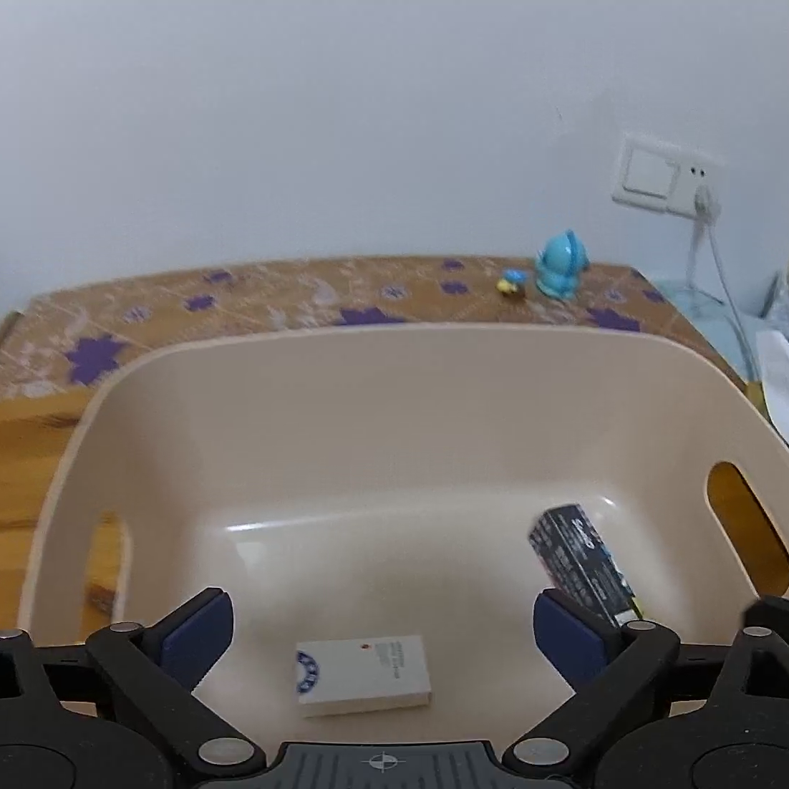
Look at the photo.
(1) To reach the beige plastic basin at (429, 402), which way would the long dark box at (583, 570) need to slide across the image, right or left?
A. left B. right
Solution: A. left
(2) To get to the small white box at (364, 676), must the tiny figurine move right or left in the picture?
A. left B. right
Solution: A. left
(3) If the tiny figurine is the reference, is the beige plastic basin at (429, 402) closer to the camera or farther away?
A. farther B. closer
Solution: B. closer
(4) Moving the tiny figurine so it sits at the small white box at (364, 676): farther from the camera, or closer to the camera?
A. closer B. farther
Solution: A. closer
